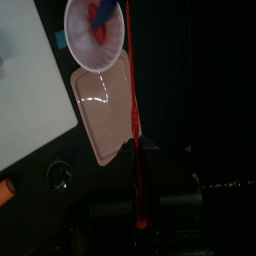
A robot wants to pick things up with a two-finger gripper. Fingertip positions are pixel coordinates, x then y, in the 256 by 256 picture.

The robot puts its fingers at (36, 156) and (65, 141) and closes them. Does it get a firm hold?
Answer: No

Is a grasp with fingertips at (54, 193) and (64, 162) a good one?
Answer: No

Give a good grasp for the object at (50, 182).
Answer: [[43, 176], [73, 171]]

